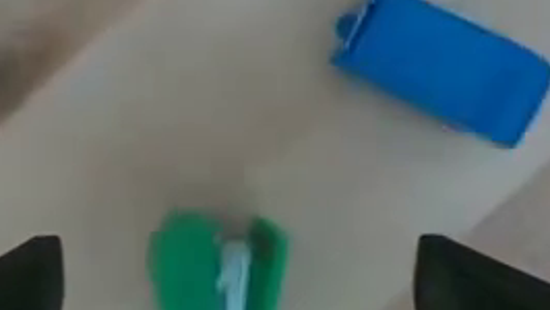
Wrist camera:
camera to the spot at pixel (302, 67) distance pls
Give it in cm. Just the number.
13.9
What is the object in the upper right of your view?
It is a blue, roughly rectangular object, though exactly what it is isn't clear.
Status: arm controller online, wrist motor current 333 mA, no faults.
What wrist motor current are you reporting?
My wrist motor current is 333 mA.
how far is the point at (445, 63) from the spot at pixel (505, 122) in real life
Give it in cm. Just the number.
1.6
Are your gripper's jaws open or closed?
Open, with the jaws apart.
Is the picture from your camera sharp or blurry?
The picture is blurry, with soft edges on the objects.
